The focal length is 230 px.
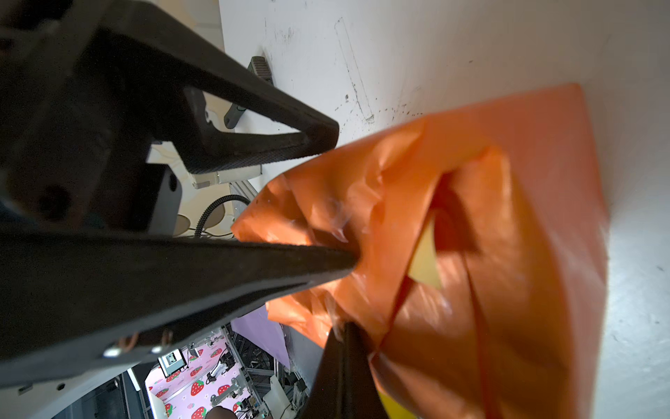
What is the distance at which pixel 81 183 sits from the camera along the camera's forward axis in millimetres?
61

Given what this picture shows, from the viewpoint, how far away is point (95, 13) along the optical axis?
67mm

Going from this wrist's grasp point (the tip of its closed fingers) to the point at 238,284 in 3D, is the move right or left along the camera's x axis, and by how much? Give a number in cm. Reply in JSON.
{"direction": "left", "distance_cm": 2.5}

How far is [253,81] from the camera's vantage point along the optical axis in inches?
3.44

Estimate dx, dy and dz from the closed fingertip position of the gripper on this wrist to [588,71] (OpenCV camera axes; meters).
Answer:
(0.119, -0.110, 0.018)

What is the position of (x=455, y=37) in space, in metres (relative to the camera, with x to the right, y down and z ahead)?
(0.072, -0.099, 0.148)

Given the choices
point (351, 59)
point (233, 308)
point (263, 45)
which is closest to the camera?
point (233, 308)

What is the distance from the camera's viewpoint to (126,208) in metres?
0.087

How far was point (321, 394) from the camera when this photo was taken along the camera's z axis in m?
0.062

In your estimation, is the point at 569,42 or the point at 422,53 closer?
the point at 569,42

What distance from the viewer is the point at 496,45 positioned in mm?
135

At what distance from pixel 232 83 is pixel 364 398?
0.331ft

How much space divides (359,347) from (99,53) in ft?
0.375

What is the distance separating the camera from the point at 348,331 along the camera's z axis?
85 mm

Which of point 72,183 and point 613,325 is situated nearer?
point 72,183

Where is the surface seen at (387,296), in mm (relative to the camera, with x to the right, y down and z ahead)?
(14, 26, 71)

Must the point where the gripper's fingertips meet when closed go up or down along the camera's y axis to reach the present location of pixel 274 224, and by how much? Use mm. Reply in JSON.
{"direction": "up", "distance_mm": 42}

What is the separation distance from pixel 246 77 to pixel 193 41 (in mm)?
19

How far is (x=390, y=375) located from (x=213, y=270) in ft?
0.206

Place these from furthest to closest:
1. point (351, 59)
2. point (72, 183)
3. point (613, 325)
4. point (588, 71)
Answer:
point (351, 59) → point (613, 325) → point (588, 71) → point (72, 183)

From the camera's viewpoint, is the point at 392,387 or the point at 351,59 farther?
the point at 351,59

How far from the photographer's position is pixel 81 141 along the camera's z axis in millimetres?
61

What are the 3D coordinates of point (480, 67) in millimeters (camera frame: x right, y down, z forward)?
(85, -78, 144)

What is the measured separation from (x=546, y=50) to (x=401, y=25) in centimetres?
9.3

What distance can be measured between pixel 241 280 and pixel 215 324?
0.127ft

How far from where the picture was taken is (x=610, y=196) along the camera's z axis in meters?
0.120

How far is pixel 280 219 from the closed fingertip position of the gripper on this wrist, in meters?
0.052
